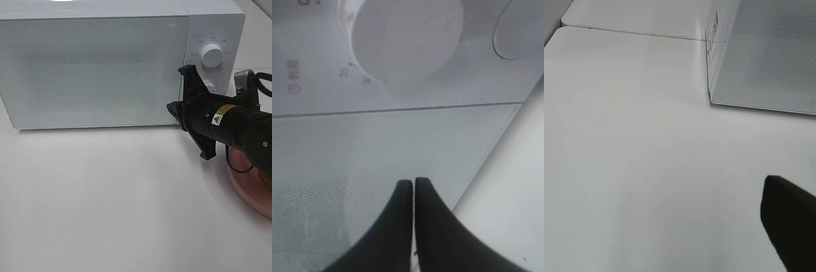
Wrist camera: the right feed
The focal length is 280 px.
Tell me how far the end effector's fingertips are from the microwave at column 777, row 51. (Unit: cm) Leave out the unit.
32.1

